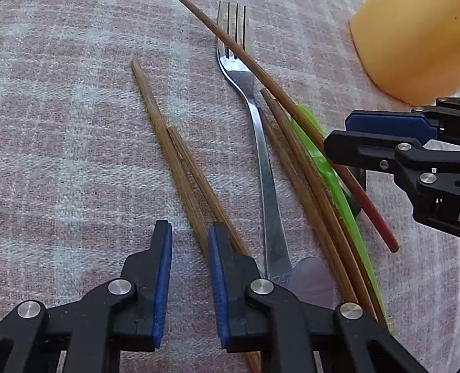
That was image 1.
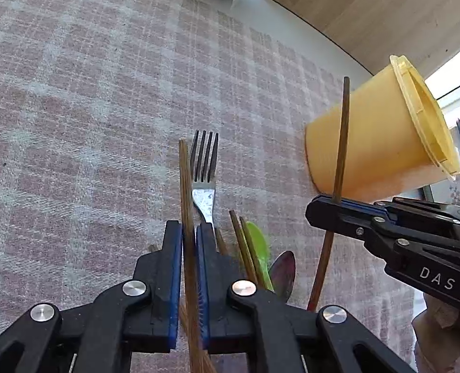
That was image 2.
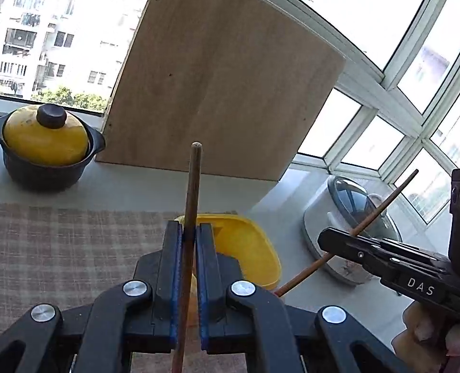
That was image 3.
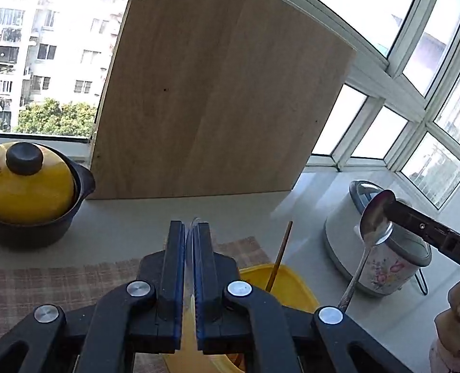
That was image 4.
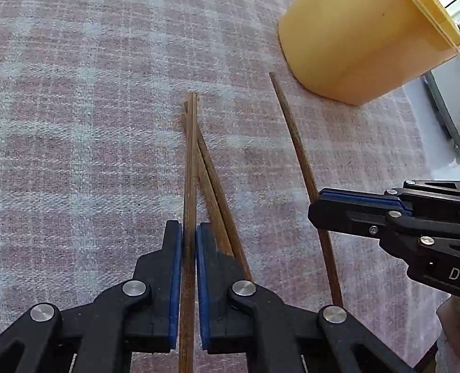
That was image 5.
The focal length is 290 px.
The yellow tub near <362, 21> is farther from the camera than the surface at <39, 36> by 3.3 centimeters.
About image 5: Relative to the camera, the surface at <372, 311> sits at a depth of 23.1 centimeters.
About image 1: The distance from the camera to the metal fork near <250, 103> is 16.5 centimeters.
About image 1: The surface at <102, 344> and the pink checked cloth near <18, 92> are 12.5 centimeters apart.
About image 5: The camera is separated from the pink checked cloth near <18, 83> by 12.9 centimeters.
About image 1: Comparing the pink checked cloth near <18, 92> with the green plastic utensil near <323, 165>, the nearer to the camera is the pink checked cloth.
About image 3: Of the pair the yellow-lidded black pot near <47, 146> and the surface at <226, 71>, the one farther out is the surface at <226, 71>.
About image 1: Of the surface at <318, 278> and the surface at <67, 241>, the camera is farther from the surface at <318, 278>.
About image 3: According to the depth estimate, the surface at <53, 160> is 37.7 centimeters from the camera.
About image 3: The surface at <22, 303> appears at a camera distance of 27.7 centimeters.
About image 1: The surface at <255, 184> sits 15.6 centimeters from the camera.
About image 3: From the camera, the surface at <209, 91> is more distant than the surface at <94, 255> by 17.3 centimeters.
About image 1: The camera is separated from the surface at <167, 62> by 15.1 centimeters.
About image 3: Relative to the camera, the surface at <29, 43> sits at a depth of 42.0 centimeters.
